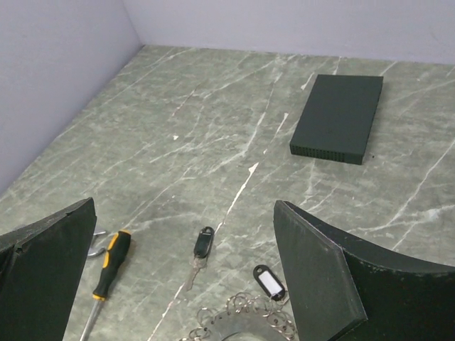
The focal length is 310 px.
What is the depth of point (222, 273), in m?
0.403
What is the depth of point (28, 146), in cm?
72.4
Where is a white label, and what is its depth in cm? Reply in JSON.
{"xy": [265, 277], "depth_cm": 37.7}
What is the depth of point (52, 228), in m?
0.107
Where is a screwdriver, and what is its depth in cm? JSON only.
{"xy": [116, 252], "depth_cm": 45.0}
